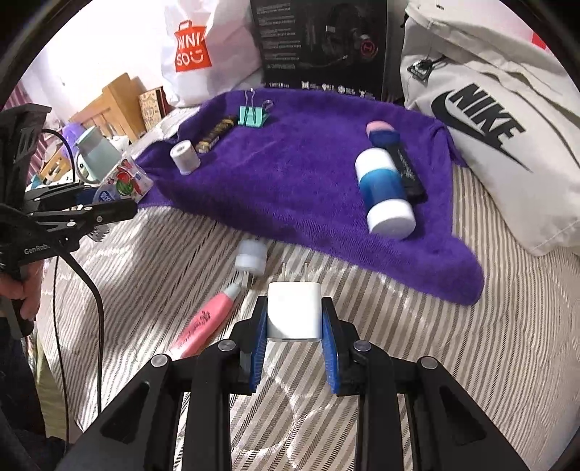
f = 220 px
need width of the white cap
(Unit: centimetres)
2.2
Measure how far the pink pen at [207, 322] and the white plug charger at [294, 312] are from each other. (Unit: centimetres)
8.0
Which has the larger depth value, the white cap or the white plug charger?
white cap
